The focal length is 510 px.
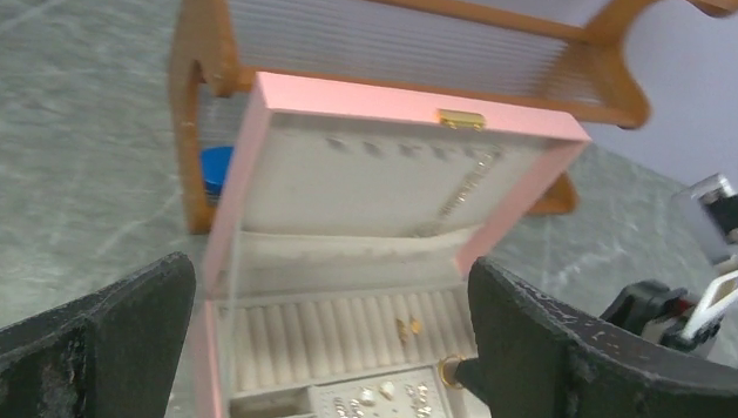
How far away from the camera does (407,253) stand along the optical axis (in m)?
0.40

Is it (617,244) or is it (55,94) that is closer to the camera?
(55,94)

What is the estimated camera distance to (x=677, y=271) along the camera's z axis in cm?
76.2

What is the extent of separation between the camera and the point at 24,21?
1.545 feet

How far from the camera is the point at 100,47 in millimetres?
495

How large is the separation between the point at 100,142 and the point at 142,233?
9.7 cm

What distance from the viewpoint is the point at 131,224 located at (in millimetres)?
426

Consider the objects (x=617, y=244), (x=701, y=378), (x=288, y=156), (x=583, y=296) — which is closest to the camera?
(x=701, y=378)

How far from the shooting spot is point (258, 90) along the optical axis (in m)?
0.25

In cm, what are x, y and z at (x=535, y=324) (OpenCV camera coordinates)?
(3.2, 2.2, 9.8)

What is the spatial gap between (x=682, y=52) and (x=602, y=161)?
0.19 m

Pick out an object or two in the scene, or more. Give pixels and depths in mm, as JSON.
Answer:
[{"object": "box", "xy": [405, 109], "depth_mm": 276}]

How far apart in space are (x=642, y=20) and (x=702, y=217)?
538 millimetres

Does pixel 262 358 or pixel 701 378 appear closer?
pixel 701 378

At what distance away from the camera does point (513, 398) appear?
11.2 cm

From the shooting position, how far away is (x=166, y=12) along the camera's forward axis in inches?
21.91

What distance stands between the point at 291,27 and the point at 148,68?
189 millimetres

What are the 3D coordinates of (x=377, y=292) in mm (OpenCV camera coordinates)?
(6, 69, 419)
